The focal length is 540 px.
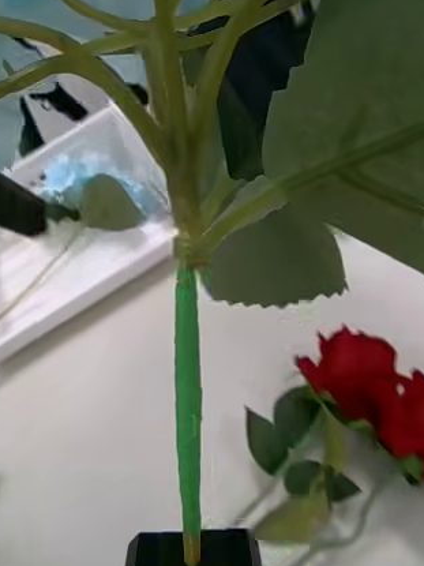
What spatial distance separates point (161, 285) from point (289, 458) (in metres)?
0.29

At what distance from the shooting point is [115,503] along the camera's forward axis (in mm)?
475

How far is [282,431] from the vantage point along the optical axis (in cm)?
44.6

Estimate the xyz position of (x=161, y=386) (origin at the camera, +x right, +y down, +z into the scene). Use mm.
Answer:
(-52, 106, 548)

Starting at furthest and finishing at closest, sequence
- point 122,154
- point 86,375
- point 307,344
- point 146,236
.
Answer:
point 122,154, point 146,236, point 86,375, point 307,344

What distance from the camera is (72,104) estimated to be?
113.8 cm

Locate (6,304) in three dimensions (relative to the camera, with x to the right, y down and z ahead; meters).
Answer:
(-0.286, 0.030, 0.730)

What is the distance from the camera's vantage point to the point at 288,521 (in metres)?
0.41

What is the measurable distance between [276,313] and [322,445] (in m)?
0.16

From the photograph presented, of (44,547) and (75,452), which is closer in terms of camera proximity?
(44,547)

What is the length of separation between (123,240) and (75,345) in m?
0.17

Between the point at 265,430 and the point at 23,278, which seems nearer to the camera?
the point at 265,430

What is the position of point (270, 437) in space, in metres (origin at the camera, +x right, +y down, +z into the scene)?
(0.047, 0.126, 0.441)

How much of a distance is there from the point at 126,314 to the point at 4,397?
0.568ft

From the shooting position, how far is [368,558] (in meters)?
0.38

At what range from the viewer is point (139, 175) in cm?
82.1

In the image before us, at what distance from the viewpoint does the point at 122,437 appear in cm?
52.3

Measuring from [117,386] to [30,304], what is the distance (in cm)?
21.6

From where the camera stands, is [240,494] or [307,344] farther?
[307,344]

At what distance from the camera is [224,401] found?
0.51m

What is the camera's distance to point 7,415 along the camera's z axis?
1.966 feet

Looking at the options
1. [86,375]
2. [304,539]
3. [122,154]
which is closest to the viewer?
[304,539]

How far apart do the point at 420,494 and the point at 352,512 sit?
0.165 ft
